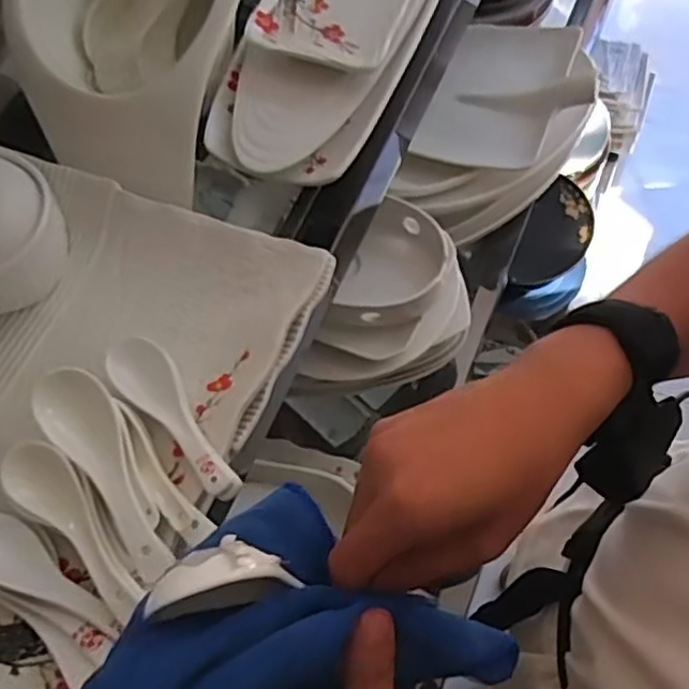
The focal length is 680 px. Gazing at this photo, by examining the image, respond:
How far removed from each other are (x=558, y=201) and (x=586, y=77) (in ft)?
1.579

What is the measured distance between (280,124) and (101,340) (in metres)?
0.230

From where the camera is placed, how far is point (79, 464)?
0.418m

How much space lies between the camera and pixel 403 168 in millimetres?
978

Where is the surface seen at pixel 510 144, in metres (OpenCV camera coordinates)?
(0.226, -0.258, 0.910)

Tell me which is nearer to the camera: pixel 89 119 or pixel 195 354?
pixel 195 354

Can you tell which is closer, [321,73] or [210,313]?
[210,313]

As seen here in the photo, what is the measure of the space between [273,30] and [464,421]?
465 millimetres

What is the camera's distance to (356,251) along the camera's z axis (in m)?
0.766

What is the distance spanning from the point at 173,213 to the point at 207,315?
0.262 ft

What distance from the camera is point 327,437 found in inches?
51.26

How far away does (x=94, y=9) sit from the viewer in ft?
2.113

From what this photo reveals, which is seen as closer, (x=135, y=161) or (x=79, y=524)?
(x=79, y=524)

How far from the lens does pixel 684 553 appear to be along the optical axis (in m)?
0.281

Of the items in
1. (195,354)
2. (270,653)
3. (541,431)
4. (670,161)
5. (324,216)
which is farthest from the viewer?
(670,161)

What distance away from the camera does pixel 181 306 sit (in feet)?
1.710

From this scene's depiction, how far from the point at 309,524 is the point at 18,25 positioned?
0.479 meters

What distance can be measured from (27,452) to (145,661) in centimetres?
22.9

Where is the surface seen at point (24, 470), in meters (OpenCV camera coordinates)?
(-0.176, 0.076, 0.418)

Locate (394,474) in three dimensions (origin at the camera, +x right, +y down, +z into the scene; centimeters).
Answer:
(2.2, 5.3, 26.7)

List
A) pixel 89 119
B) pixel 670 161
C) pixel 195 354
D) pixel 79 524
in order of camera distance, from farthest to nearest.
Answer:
pixel 670 161, pixel 89 119, pixel 195 354, pixel 79 524

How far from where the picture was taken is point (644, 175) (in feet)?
5.764

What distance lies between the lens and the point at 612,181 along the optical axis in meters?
1.758
